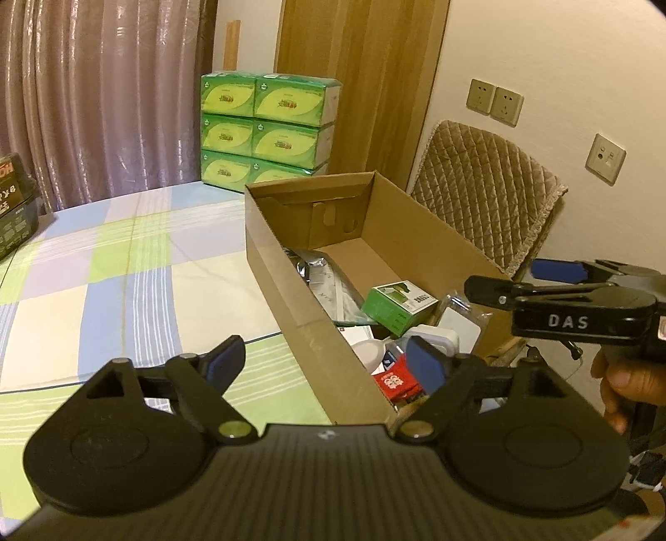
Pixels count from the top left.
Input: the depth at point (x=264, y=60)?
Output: Roughly 625 mm from the viewpoint.
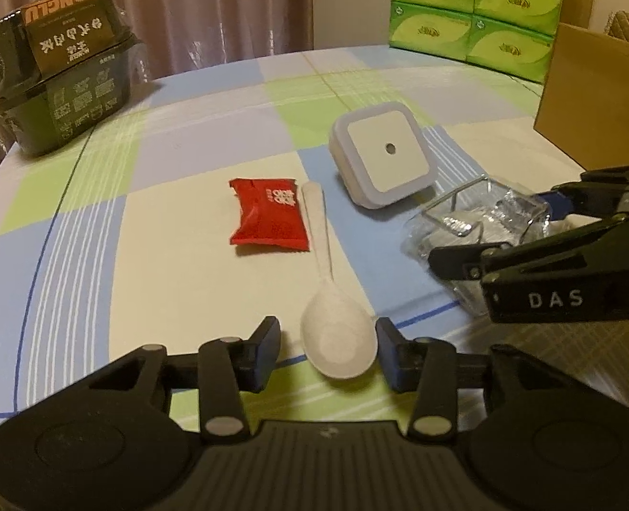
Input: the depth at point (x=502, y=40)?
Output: Roughly 406 mm from the viewpoint.
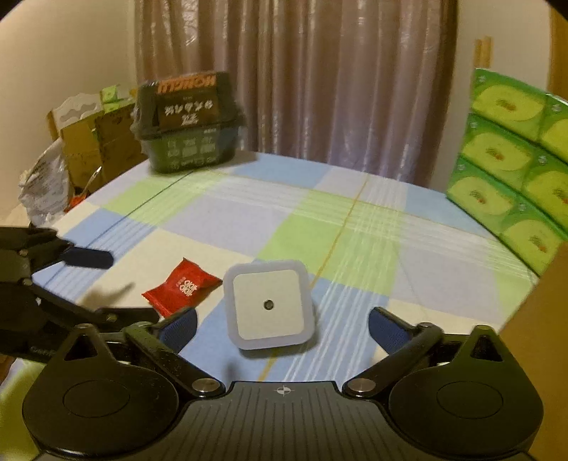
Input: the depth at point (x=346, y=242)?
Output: Roughly 308 mm from the viewpoint.
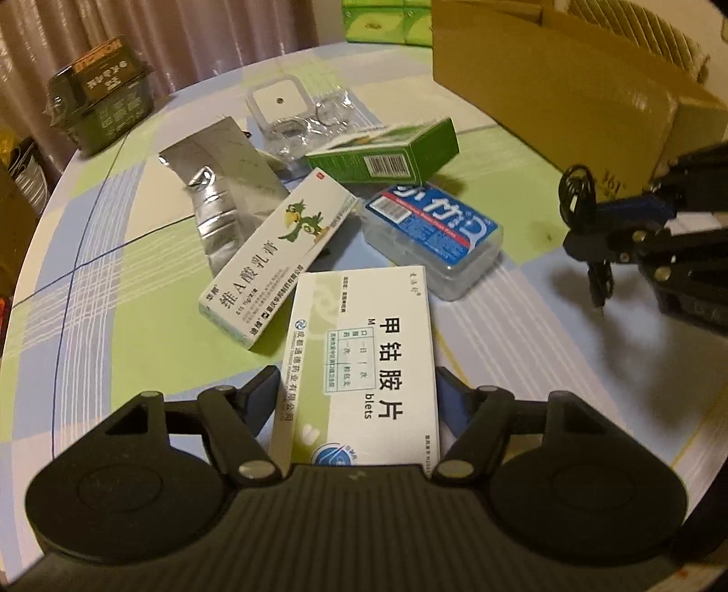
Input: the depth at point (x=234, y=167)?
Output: Roughly 232 mm from the viewpoint.
